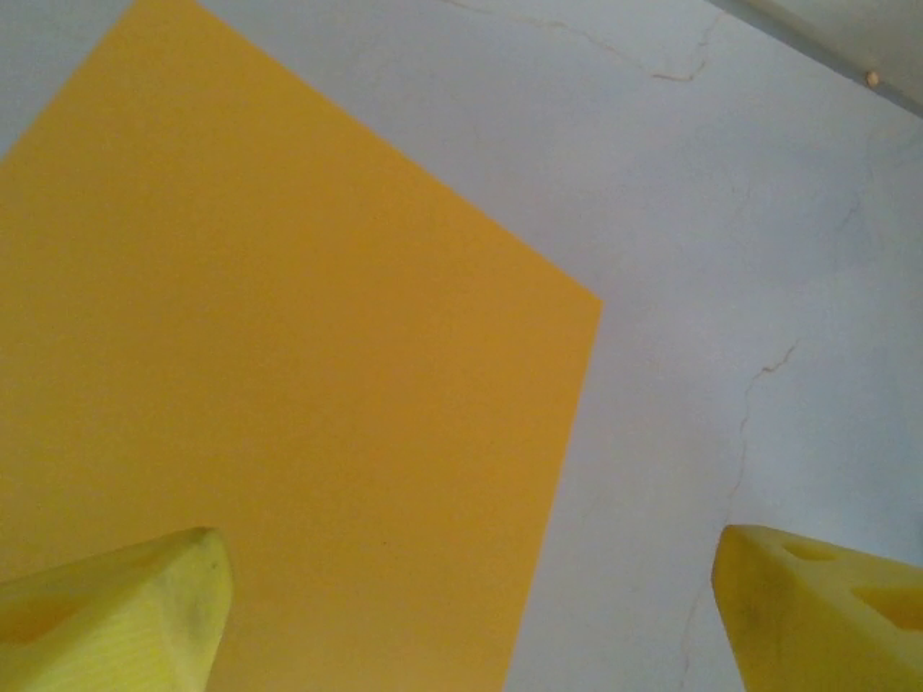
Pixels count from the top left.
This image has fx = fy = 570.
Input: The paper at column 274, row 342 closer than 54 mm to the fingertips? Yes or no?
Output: no
